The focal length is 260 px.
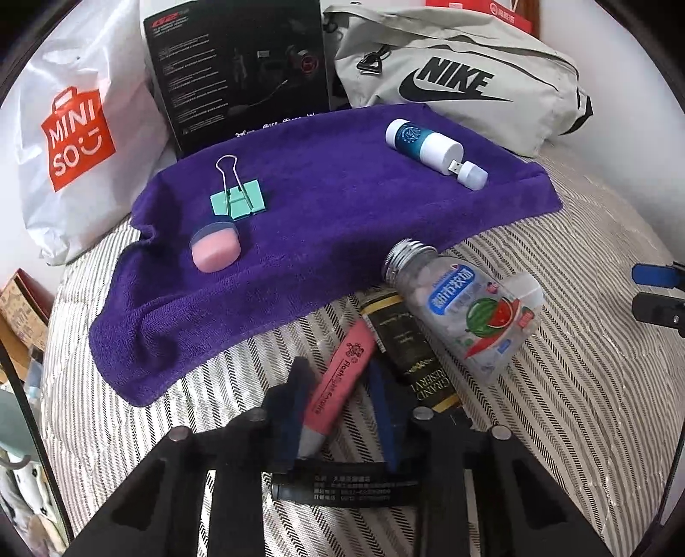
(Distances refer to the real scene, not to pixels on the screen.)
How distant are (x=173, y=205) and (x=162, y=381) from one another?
6.60 inches

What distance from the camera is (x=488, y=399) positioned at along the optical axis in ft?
0.363

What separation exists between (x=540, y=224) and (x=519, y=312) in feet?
0.505

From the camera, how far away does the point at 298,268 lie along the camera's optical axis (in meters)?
0.123

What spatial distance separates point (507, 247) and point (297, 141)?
0.767 feet

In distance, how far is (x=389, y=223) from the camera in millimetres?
131

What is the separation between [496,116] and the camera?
23.0 cm

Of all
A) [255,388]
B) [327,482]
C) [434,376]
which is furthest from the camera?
[255,388]

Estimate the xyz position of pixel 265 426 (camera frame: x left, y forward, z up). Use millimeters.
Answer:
(23, 75, -41)

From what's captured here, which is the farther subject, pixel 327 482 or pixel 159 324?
pixel 159 324

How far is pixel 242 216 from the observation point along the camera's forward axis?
0.191 metres

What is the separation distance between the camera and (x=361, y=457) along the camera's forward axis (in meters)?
0.103

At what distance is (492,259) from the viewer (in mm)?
160

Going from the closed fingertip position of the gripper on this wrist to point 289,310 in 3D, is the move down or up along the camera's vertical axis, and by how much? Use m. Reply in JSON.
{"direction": "up", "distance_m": 0.028}

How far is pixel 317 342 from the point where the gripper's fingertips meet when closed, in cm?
1.7

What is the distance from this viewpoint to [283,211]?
19.3 centimetres

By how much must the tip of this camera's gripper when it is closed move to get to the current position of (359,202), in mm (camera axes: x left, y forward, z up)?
(-17, 63, 109)

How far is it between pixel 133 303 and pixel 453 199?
19.4 centimetres

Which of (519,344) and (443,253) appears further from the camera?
(443,253)

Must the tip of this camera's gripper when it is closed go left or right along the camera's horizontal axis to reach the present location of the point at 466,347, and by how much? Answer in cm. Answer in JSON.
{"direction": "right", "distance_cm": 5.3}

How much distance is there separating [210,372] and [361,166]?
0.212 m

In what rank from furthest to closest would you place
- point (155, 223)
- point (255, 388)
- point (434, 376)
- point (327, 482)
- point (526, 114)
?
1. point (526, 114)
2. point (155, 223)
3. point (255, 388)
4. point (434, 376)
5. point (327, 482)

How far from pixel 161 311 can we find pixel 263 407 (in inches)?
2.81

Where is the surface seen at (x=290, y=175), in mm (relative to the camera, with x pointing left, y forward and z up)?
(45, 225, 114)

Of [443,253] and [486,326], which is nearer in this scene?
[486,326]

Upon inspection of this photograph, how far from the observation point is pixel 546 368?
0.374ft

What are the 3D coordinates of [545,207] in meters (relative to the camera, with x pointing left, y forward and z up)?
(-0.195, 0.180, 0.085)
